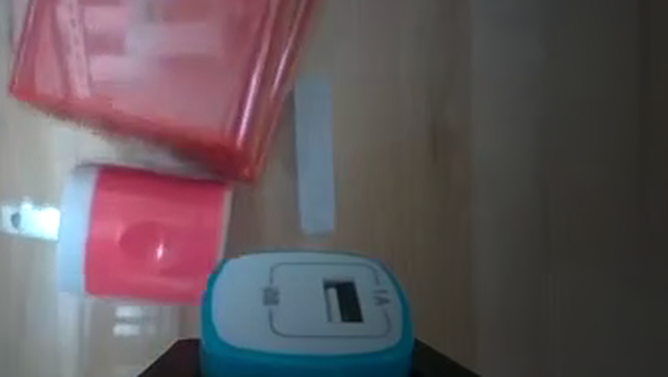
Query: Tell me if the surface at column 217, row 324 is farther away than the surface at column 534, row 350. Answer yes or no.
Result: no
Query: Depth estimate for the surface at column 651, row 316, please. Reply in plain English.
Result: The depth is 7.4 inches.
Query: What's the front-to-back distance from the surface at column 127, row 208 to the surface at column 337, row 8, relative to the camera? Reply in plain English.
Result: By about 1.9 inches.
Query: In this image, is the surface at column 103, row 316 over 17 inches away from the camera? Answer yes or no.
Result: no
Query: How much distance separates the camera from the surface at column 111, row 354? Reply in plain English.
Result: Somewhere near 6.6 inches.
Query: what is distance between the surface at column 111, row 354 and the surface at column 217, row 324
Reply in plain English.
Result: Best guess: 4.0 inches.
